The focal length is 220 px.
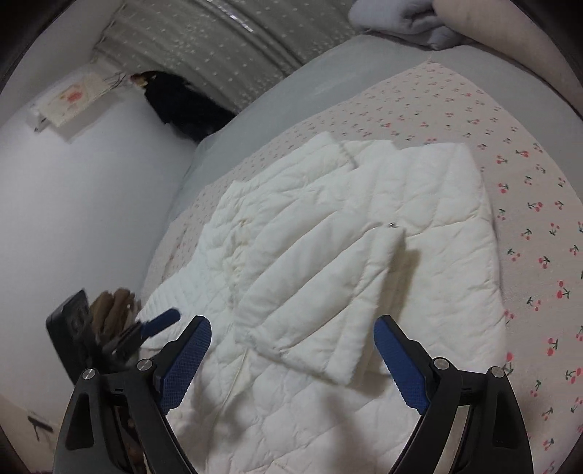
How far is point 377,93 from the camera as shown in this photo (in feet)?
1.077

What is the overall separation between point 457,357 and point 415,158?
17.8cm

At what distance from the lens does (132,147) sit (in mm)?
1304

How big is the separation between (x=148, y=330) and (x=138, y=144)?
1830mm

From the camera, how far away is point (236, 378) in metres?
0.235

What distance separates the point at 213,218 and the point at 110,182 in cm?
143.2

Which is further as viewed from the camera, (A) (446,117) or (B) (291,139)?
(B) (291,139)

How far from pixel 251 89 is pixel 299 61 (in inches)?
20.73

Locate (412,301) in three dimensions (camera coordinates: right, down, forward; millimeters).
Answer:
(91, 38, 149)

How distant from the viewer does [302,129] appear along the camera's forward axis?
1.471 ft

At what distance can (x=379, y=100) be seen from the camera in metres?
0.315

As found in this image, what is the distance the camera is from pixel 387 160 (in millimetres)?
204

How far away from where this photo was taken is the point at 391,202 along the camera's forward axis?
0.189 meters

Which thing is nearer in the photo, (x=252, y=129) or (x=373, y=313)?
(x=373, y=313)

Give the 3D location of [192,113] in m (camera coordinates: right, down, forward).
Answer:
(-0.904, -1.251, 1.604)

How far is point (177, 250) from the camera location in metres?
0.656

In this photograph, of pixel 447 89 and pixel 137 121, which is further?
pixel 137 121

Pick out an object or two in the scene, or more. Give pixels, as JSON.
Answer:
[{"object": "folded sleeve", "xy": [321, 292]}, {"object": "white wall", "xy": [73, 219]}, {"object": "cherry-print sheet", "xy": [528, 219]}]
